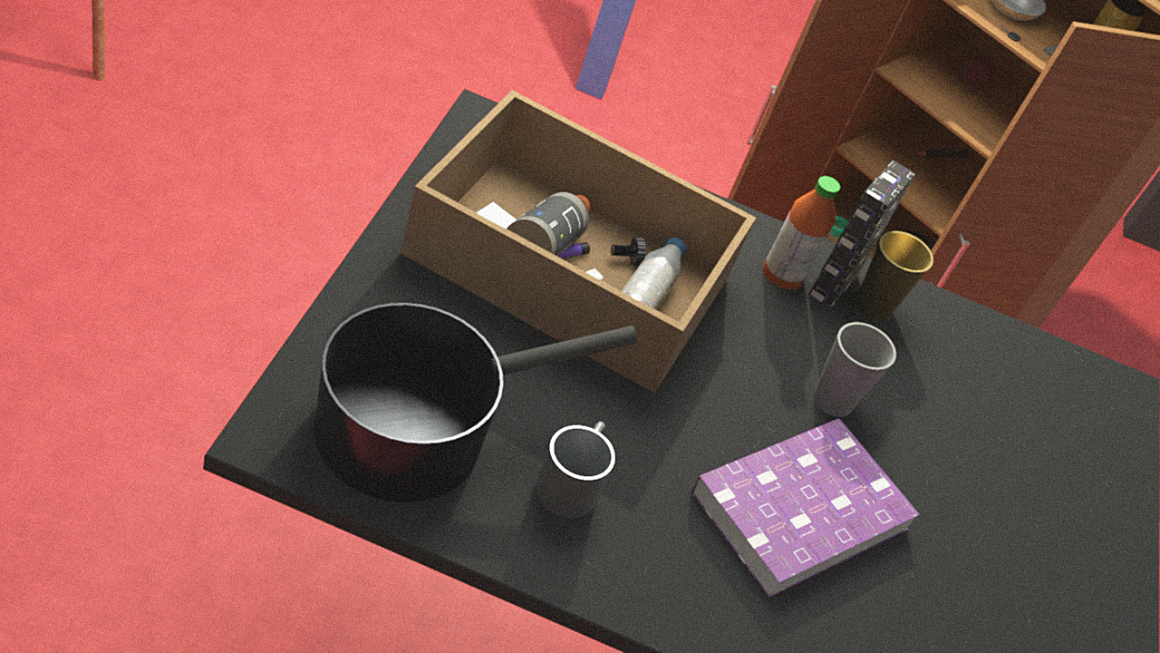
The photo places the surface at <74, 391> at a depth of 8 ft.
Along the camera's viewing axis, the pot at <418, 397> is 5 ft out.
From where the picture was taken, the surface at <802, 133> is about 9 ft away.
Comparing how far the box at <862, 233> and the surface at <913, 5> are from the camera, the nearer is the box at <862, 233>.
